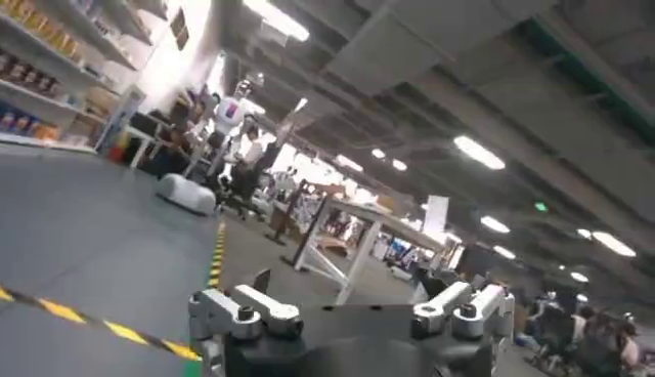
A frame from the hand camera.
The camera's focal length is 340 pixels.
From the viewpoint of this photo, point (66, 235) is 148 centimeters away.
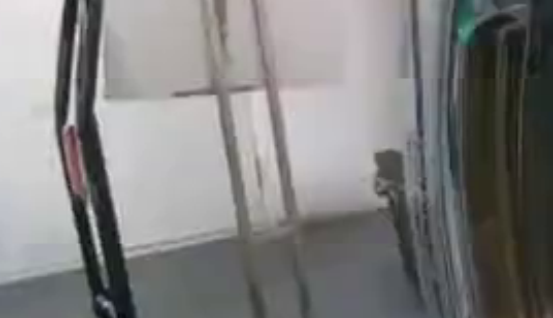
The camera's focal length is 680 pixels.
From the viewpoint of this photo, point (327, 71) is 159 centimeters away.
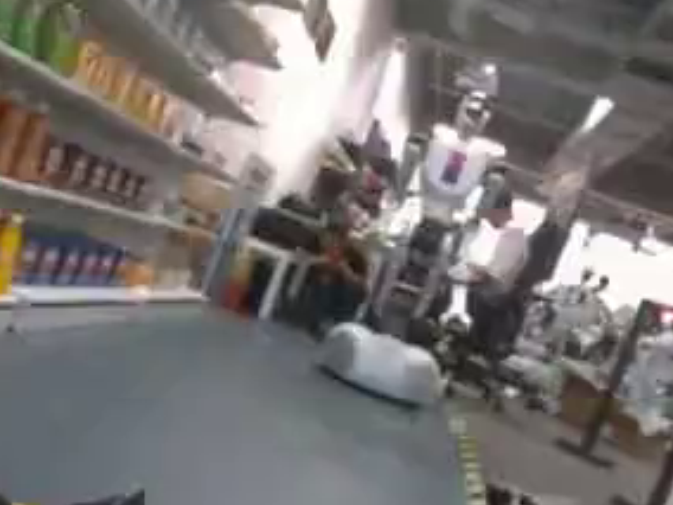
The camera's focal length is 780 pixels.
From the viewpoint of this photo, point (15, 446) is 141 centimeters away.
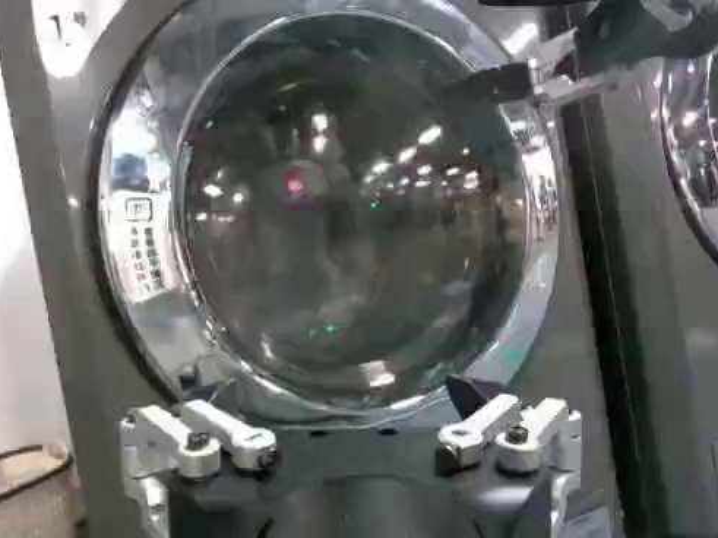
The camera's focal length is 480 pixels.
From the viewpoint of this photo, point (98, 404) is 46 centimeters away.
